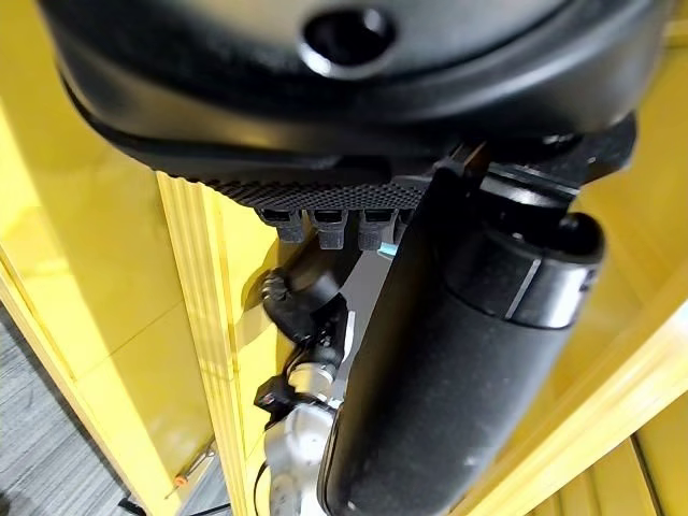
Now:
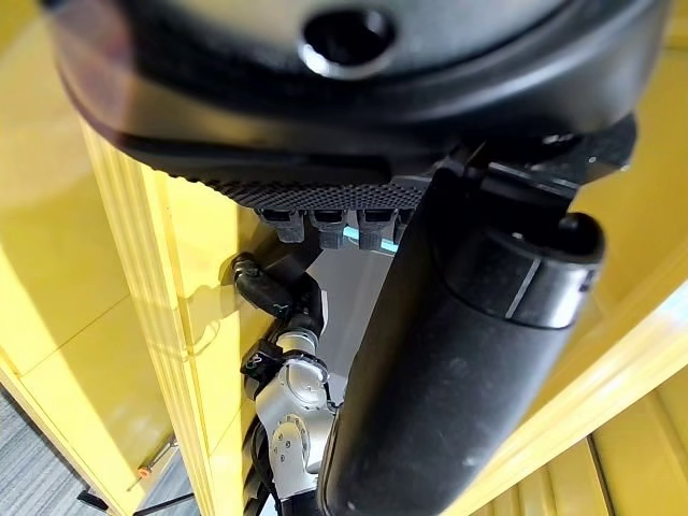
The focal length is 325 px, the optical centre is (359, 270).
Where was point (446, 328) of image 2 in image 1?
on the gripper
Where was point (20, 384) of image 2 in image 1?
[75, 388]
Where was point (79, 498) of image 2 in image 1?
[119, 504]
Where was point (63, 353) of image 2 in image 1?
[114, 359]
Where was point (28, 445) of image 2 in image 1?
[76, 450]
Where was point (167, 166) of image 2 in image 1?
on the gripper
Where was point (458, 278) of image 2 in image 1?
on the gripper
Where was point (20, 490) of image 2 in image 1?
[66, 494]
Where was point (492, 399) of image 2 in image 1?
on the gripper
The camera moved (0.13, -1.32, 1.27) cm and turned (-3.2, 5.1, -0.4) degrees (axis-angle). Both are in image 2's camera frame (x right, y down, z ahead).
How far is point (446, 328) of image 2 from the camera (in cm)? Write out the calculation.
Same point in image 1: it moves with the camera, so can't triangulate
Depth ≈ 6.0 cm
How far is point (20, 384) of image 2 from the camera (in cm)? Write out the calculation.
Same point in image 1: (75, 388)
Lens distortion: small
Without the rotation = (75, 388) rotated by (3.2, -5.1, 0.4) degrees = (25, 375)
Disparity in y = 375 - 384 = -9 px, too small to triangulate
Depth ≈ 54.0 cm
